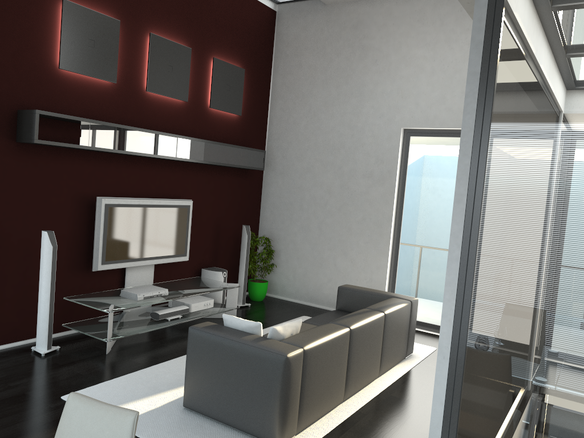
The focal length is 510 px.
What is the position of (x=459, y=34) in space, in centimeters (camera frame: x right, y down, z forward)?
(215, -236, 647)

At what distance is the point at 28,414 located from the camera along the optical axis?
143 inches

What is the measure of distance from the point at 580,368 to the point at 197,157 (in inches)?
207

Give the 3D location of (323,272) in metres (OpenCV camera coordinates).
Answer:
(0.47, 0.80, 7.58)

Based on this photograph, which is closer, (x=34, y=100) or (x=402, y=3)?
(x=34, y=100)

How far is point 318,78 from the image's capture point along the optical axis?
7585 millimetres

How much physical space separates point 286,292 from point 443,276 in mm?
2466

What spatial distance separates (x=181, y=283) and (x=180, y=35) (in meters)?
3.13

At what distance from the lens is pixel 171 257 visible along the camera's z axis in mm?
6364

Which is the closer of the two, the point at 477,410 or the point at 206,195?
the point at 477,410

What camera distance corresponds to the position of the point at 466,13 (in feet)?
21.1

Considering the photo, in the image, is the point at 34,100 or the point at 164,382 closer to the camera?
the point at 164,382

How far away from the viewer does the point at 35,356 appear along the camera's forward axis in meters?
4.74

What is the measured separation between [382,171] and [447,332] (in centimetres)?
514

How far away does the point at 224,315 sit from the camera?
3.98 m

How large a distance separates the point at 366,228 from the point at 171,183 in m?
2.77

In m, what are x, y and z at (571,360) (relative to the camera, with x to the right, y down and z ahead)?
(1.02, 0.52, 1.84)

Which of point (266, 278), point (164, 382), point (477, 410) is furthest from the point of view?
point (266, 278)

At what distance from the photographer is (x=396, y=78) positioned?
6.93 metres

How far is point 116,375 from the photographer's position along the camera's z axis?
4.45m

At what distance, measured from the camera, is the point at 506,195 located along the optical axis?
1.95 metres

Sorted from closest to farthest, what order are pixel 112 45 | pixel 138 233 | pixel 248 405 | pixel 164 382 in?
pixel 248 405
pixel 164 382
pixel 112 45
pixel 138 233

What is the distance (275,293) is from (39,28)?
4900 millimetres
